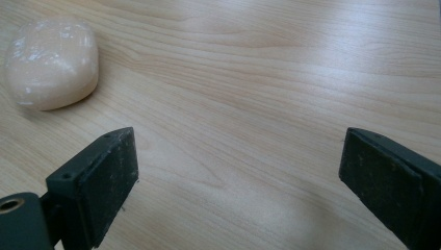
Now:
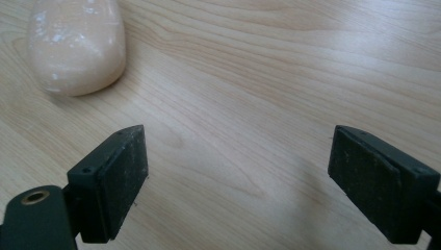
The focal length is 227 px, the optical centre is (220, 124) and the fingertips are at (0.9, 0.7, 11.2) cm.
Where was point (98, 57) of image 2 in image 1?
[71, 72]
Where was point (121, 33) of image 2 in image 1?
[94, 54]
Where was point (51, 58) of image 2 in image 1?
[26, 74]
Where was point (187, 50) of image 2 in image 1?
[156, 68]
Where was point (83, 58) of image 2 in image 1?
[56, 73]
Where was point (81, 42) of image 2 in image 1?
[55, 59]
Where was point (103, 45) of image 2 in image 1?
[76, 62]
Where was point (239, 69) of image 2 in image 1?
[202, 80]
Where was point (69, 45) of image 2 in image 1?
[43, 62]
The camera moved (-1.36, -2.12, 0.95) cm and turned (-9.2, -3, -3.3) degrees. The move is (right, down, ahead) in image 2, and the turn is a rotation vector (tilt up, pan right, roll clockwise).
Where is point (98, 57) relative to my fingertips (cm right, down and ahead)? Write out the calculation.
In image 1: (71, 72)
Lens distortion: small
Corrected for the turn = (71, 72) rotated by (9.2, 3, 3.3) degrees = (84, 26)
Parallax in y = 26 - 57 = -31 px
Pixels from centre = 26 - 124 = -98 px
Depth = (focal length · move down - pixels from centre · move ahead) / parallax = (227 · (-2.12) - (-98) · 0.95) / (-31) = (-481.24 - (-93.1)) / (-31) = -388.14 / (-31) = 12.5 cm
Right of the camera = (x - centre x) · depth / focal length = (98 - 220) · 12.5 / 227 = -6.7 cm
Down from the camera = (y - centre y) · depth / focal length = (57 - 124) · 12.5 / 227 = -3.7 cm
Offset = (right, down, depth) - fingertips = (-6.7, -3.7, 12.5) - (0.9, 0.7, 11.2) = (-7.6, -4.4, 1.3) cm
Between the fingers? no
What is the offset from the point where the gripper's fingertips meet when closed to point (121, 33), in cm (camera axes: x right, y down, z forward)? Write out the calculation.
In image 1: (94, 54)
Lens distortion: small
Corrected for the turn = (94, 54) rotated by (9.2, 3, 3.3) degrees = (107, 7)
Parallax in y = 7 - 33 = -26 px
Pixels from centre = 7 - 124 = -117 px
Depth = (focal length · move down - pixels from centre · move ahead) / parallax = (227 · (-2.12) - (-117) · 0.95) / (-26) = (-481.24 - (-111.15)) / (-26) = -370.09 / (-26) = 14.2 cm
Right of the camera = (x - centre x) · depth / focal length = (121 - 220) · 14.2 / 227 = -6.2 cm
Down from the camera = (y - centre y) · depth / focal length = (33 - 124) · 14.2 / 227 = -5.7 cm
Offset = (right, down, depth) - fingertips = (-6.2, -5.7, 14.2) - (0.9, 0.7, 11.2) = (-7.1, -6.4, 3.0) cm
Between the fingers? no
